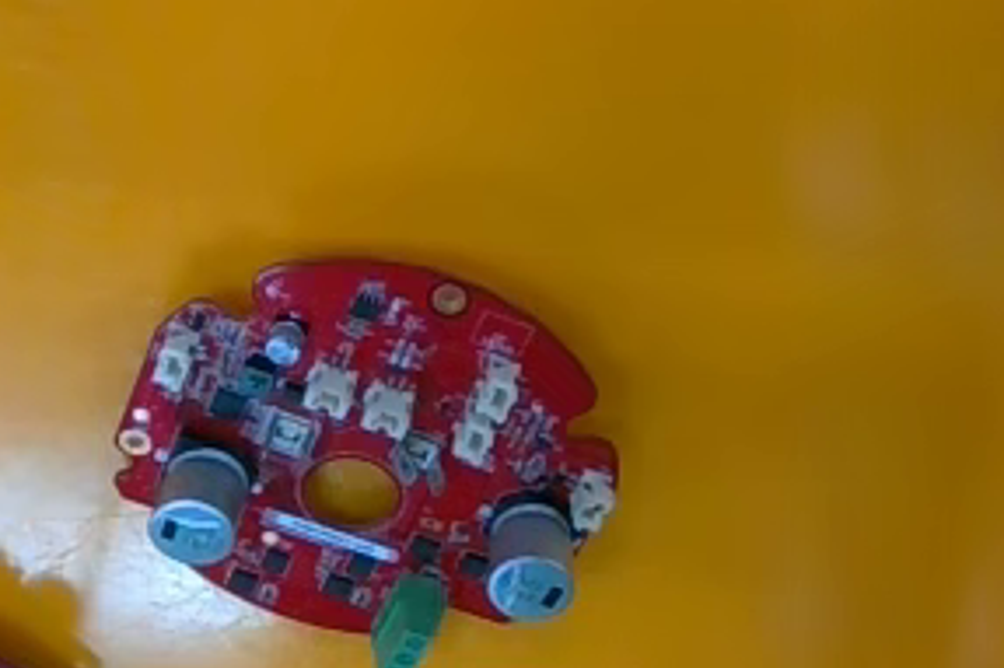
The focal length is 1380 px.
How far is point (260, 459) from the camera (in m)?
0.258
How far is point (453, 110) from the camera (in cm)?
24.3
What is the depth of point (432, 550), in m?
0.265
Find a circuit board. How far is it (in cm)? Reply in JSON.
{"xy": [456, 403], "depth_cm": 24.9}
